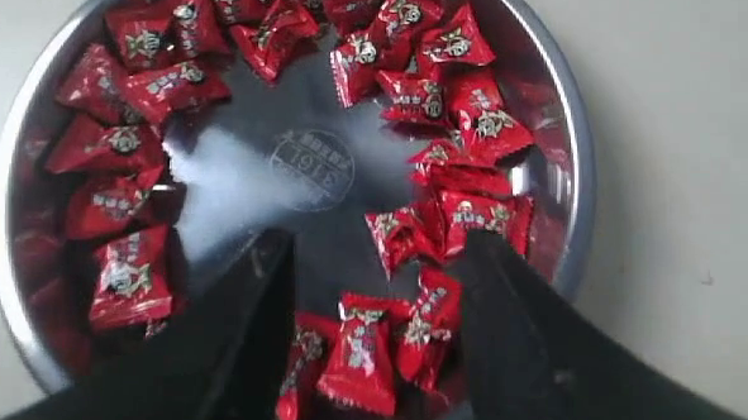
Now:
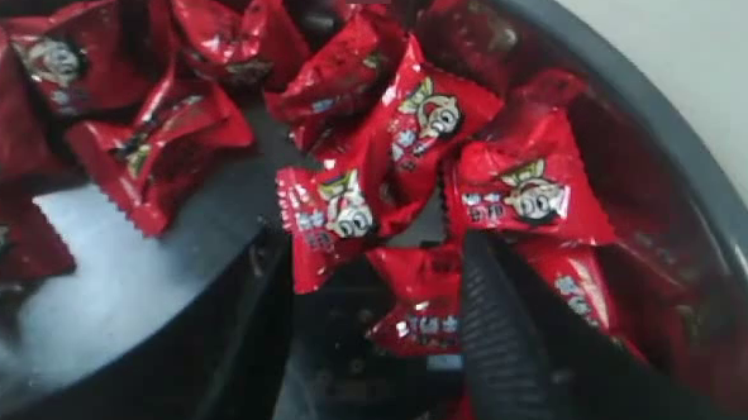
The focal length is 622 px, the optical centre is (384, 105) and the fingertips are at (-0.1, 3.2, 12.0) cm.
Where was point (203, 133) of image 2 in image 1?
[294, 26]
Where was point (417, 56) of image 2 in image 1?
out of view
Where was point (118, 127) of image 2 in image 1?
[253, 28]
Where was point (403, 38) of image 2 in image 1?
out of view
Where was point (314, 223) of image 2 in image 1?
[349, 61]
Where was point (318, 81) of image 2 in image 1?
out of view
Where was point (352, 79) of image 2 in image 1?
out of view
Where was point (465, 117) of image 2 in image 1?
[423, 15]
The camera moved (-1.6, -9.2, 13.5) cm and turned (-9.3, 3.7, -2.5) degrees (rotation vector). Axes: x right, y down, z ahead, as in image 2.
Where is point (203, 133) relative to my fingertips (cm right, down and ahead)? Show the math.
Match in image 1: (294, 26)
Lens distortion: small
Corrected for the turn = (294, 26) rotated by (9.3, -3.7, 2.5) degrees = (254, -86)
Shift in y = -86 - 133 = -219 px
Pixels from centre = -86 - 105 = -191 px
Depth = (focal length * move down - pixels from centre * move ahead) / shift = (622 * (-9.2) - (-191) * 13.5) / (-219) = (-5722.4 - (-2578.5)) / (-219) = -3143.9 / (-219) = 14.4 cm
Right of the camera = (x - centre x) * depth / focal length = (203 - 384) * 14.4 / 622 = -4.2 cm
Down from the camera = (y - centre y) * depth / focal length = (133 - 105) * 14.4 / 622 = 0.6 cm
Offset = (right, down, depth) - fingertips = (-4.2, 0.6, 14.4) - (-0.1, 3.2, 12.0) = (-4.1, -2.6, 2.4) cm
Is that point where the fingertips would close? no
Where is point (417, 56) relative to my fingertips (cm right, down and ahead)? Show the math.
Match in image 1: out of view, so can't triangulate
Estimated depth ≈ 14.8 cm
Right of the camera = (x - centre x) * depth / focal length = (417 - 384) * 14.8 / 622 = 0.8 cm
Down from the camera = (y - centre y) * depth / focal length = (56 - 105) * 14.8 / 622 = -1.2 cm
Offset = (right, down, depth) - fingertips = (0.8, -1.2, 14.8) - (-0.1, 3.2, 12.0) = (0.9, -4.4, 2.8) cm
Is that point where the fingertips would close? no
